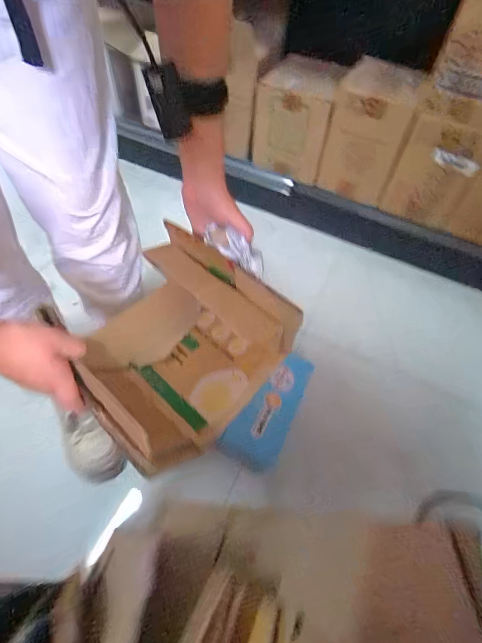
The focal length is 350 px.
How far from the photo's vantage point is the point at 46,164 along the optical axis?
1.374 feet

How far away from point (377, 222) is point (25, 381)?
1.029 metres

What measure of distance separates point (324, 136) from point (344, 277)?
424 millimetres

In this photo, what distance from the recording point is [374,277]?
1.082 meters

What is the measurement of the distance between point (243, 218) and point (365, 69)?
71.0cm

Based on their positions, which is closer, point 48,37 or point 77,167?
point 48,37

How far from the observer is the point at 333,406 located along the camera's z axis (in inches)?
42.17

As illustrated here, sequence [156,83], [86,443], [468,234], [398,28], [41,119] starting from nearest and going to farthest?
[156,83], [41,119], [86,443], [398,28], [468,234]

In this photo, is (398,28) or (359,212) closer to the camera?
(398,28)

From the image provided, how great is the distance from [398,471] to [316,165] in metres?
0.902

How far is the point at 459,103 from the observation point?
30.01 inches

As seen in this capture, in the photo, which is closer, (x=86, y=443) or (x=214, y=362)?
(x=214, y=362)

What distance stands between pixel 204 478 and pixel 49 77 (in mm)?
723

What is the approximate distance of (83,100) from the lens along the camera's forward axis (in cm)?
39.9

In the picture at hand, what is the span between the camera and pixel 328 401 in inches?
42.39

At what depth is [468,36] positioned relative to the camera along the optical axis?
69.0 cm

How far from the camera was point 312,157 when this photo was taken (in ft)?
3.307

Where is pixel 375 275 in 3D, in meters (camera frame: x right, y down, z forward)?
(0.434, -0.147, 1.082)

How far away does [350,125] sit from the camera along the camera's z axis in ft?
3.024

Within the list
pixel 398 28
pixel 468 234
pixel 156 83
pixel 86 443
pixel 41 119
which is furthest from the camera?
pixel 468 234

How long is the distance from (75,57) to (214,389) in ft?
1.360

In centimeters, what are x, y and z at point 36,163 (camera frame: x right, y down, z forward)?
(-24.0, -18.7, 41.6)

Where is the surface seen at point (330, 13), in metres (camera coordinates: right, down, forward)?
(0.234, -0.806, 0.860)
